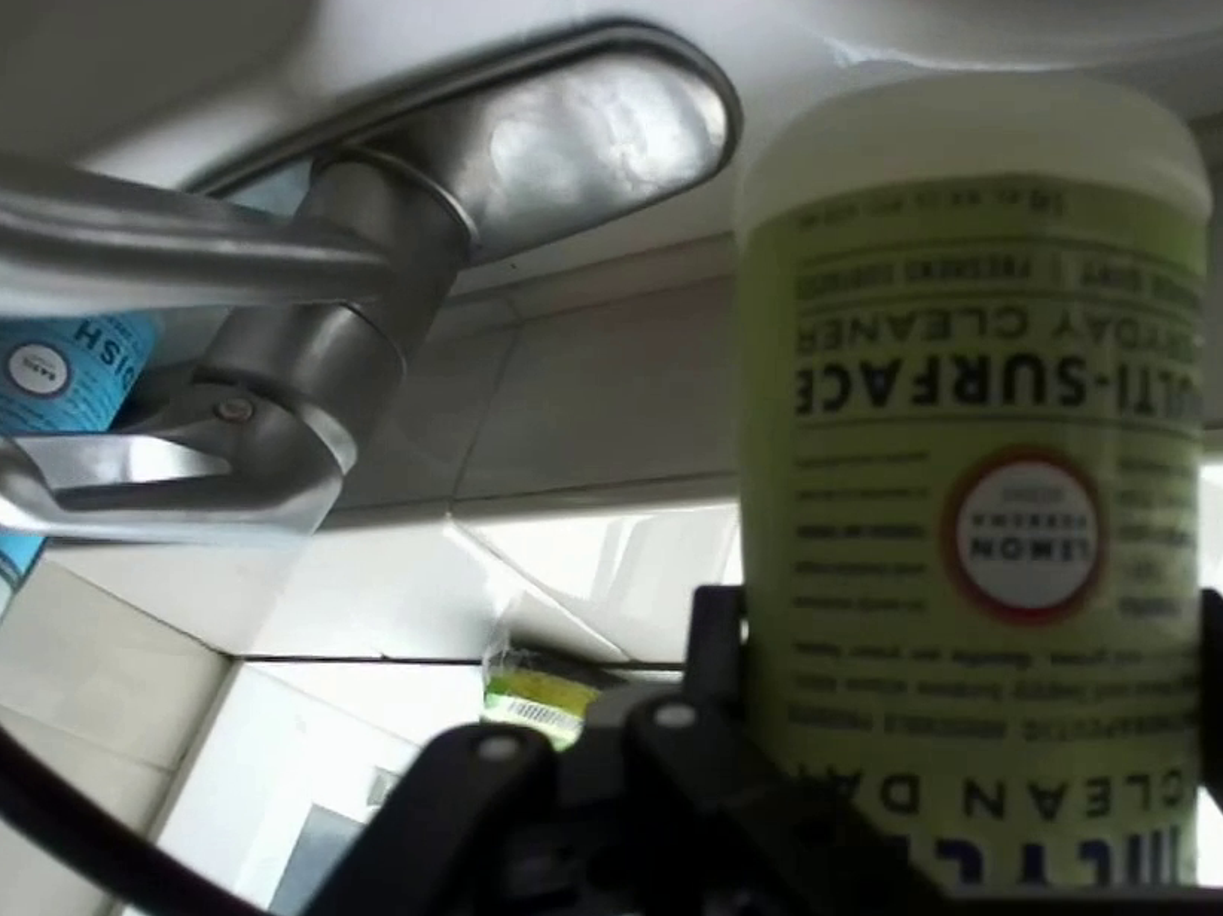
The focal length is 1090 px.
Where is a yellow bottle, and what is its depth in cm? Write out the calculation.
Position in the image: (979, 406)
Opposite edges: (740, 484), (1199, 484)
Apparent size = 1199 - 740 = 459 px
Physical size ~ 5.9 cm
Distance from the camera = focal length * physical size / apparent size = 1090 * 5.9 / 459 = 14.0 cm
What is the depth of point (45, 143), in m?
0.388
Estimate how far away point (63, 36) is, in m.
0.341
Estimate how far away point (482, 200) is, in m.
0.339
